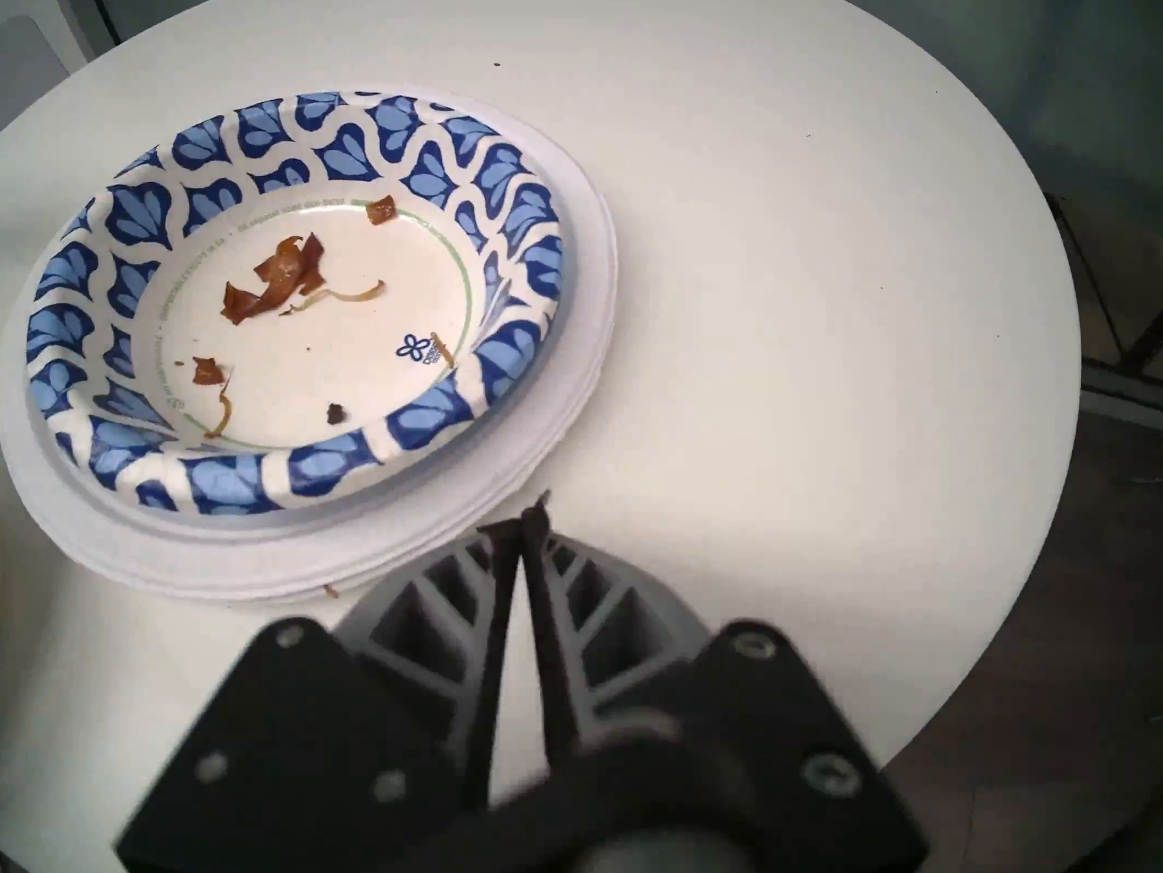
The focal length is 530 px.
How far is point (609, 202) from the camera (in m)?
0.268
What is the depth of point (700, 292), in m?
0.228
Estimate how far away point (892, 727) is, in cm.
12.9
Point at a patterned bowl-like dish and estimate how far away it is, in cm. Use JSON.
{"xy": [343, 391], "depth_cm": 19.3}
